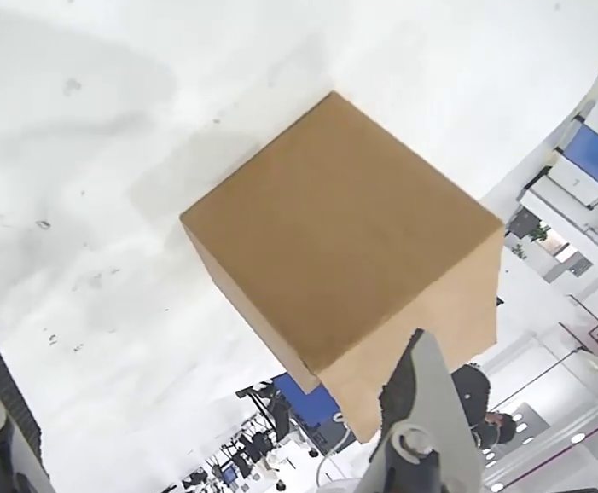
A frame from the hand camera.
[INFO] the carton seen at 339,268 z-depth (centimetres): 14.7
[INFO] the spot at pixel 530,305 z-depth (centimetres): 729.0
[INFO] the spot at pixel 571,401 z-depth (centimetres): 721.4
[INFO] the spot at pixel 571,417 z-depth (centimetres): 720.2
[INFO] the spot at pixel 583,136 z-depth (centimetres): 572.4
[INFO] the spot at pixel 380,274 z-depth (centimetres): 14.5
